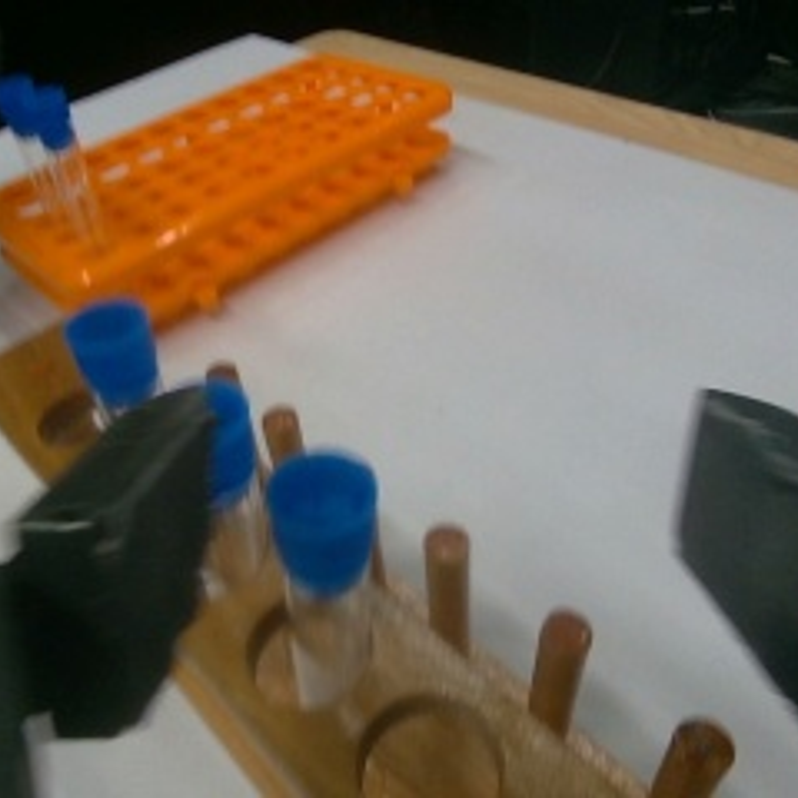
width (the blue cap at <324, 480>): 1.4cm
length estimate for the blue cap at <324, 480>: 2.1cm
